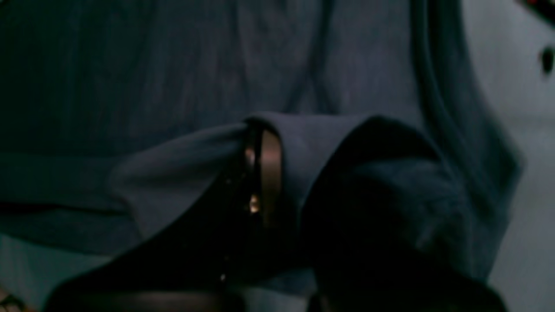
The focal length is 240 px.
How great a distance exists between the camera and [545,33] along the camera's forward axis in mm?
139

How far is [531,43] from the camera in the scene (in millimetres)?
139

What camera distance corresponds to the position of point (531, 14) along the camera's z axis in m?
0.140

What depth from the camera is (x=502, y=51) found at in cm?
13.9

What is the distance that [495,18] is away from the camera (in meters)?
0.143

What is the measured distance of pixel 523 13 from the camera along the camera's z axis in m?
0.141
